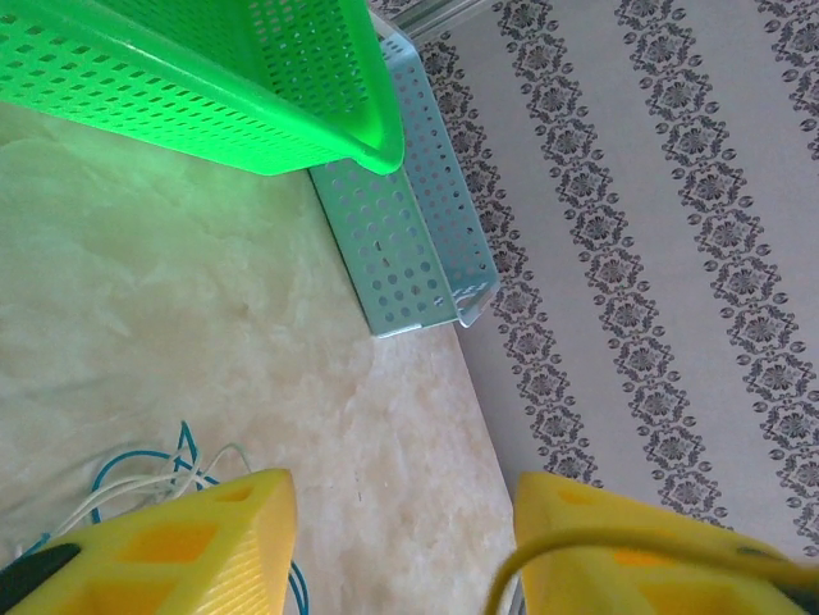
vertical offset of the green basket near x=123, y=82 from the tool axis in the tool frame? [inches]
up by 2.6 inches
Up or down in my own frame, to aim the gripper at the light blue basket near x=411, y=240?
down
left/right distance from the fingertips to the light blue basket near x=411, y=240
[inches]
right by 0.2 inches
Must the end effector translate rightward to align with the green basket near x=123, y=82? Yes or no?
no
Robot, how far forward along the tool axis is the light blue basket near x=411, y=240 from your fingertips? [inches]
12.5 inches
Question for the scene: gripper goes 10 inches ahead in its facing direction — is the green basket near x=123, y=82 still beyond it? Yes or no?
no
